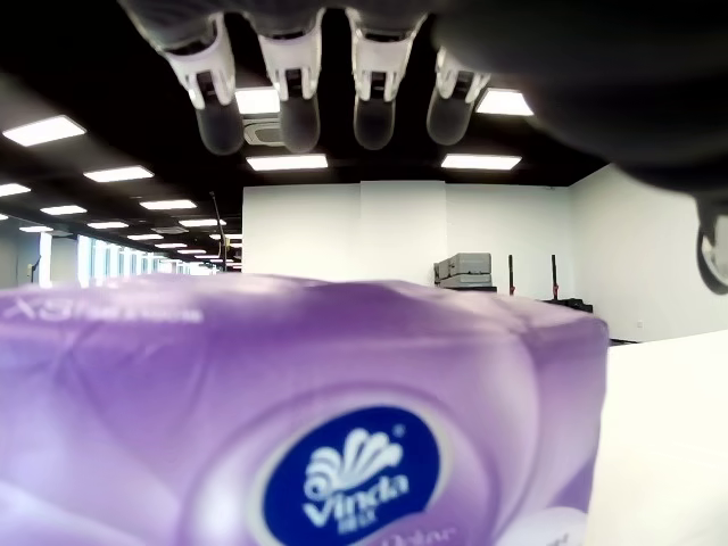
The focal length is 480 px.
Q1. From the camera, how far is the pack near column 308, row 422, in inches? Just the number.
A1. 2.4

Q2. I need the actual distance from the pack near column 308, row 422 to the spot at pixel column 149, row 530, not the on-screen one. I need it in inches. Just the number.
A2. 1.1

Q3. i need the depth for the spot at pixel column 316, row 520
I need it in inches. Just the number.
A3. 2.4

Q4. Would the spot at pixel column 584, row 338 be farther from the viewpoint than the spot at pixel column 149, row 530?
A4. yes

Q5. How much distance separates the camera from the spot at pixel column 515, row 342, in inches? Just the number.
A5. 3.0

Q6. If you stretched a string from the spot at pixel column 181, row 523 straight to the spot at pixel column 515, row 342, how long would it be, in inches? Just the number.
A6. 2.3

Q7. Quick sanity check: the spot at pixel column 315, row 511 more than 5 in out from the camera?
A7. no

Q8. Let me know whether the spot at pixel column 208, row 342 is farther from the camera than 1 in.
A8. yes

